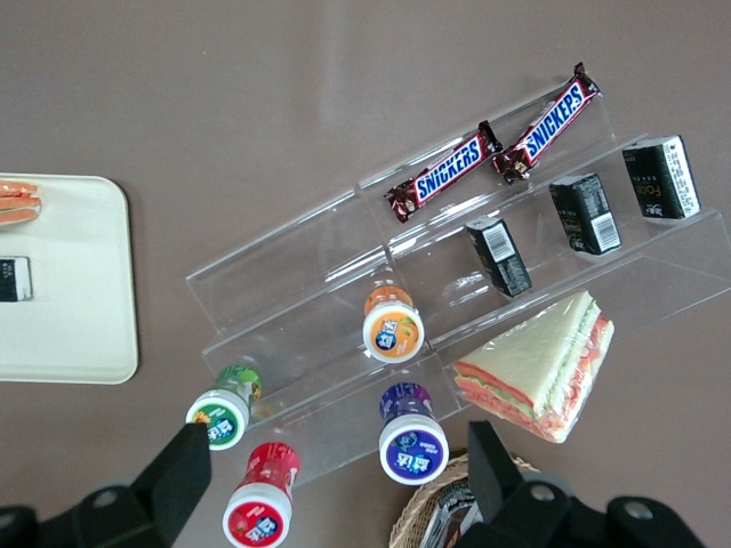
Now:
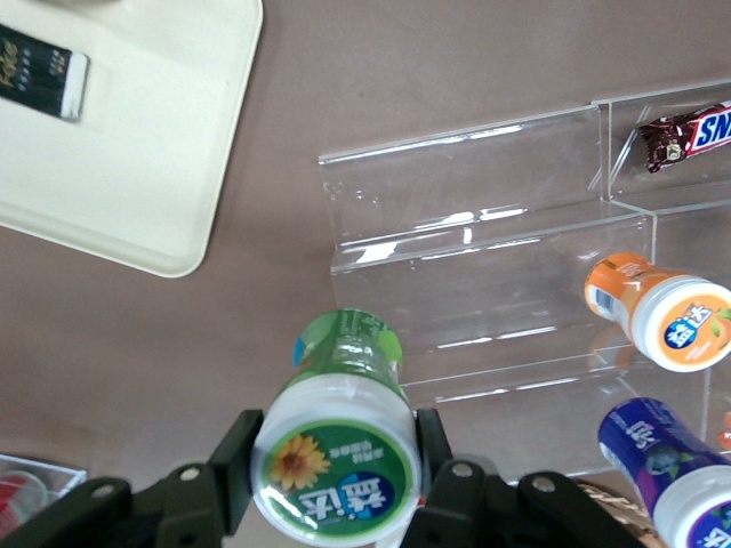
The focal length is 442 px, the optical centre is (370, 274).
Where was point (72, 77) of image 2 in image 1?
[19, 274]
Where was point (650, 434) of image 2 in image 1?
[389, 407]
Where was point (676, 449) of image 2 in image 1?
[392, 412]
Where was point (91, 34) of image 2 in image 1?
[26, 243]
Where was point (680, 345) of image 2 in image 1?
[389, 347]
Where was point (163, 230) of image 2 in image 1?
[106, 352]
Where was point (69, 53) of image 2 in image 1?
[12, 261]
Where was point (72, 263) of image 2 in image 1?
[53, 392]
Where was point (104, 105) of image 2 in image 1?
[45, 283]
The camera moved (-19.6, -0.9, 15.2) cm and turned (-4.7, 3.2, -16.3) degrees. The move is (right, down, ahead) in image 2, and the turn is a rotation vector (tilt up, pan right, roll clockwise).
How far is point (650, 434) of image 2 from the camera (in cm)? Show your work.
Same point in image 1: (389, 407)
Lens distortion: small
Corrected for the turn = (389, 407) rotated by (4.7, -3.2, 16.3) degrees = (332, 365)
Disparity in x = 332 − 650 = -318 px
Pixels from centre = 332 − 370 = -38 px
Depth = (focal length × move right − pixels from centre × move ahead) / disparity = (442 × (-19.6) − (-38) × 15.2) / (-318) = (-8663.2 − (-577.6)) / (-318) = -8085.6 / (-318) = 25.4 cm
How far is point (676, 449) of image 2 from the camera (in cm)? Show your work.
Same point in image 1: (392, 412)
Lens distortion: small
Corrected for the turn = (392, 412) rotated by (4.7, -3.2, 16.3) degrees = (334, 371)
Disparity in x = 334 − 676 = -342 px
Pixels from centre = 334 − 370 = -36 px
Depth = (focal length × move right − pixels from centre × move ahead) / disparity = (442 × (-19.6) − (-36) × 15.2) / (-342) = (-8663.2 − (-547.2)) / (-342) = -8116 / (-342) = 23.7 cm
